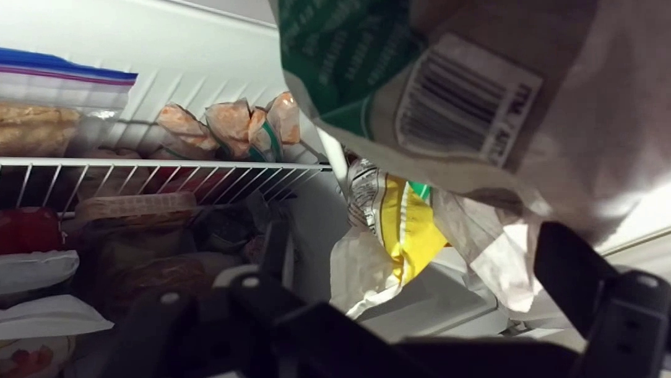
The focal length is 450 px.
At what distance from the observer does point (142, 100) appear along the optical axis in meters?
0.614

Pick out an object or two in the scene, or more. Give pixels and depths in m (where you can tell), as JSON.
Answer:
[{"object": "barcoded bag", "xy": [459, 100]}, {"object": "wire rack", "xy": [119, 162]}, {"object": "yellow packet", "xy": [413, 229]}, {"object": "zip-top bag", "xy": [26, 108], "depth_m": 0.542}]

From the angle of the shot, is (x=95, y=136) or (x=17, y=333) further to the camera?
(x=95, y=136)

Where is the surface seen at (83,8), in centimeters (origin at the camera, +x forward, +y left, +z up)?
(45.4, 25.3, 18.1)

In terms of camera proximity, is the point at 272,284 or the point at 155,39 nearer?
the point at 272,284

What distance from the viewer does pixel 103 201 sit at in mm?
593

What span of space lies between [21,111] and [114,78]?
114 mm

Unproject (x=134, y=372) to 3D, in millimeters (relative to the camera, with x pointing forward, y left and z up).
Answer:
(84, 37, -34)

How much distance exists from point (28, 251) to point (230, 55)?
34.3 cm

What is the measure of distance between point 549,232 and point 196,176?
1.840 feet

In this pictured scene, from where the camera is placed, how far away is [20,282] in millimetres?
526

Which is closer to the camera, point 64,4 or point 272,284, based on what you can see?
point 272,284

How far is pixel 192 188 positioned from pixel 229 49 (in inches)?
8.35

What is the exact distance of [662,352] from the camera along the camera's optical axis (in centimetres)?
8.5

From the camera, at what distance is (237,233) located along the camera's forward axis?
29.19 inches

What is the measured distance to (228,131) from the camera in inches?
27.76

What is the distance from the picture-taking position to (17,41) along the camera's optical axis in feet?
1.519

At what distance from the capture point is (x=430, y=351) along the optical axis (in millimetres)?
93
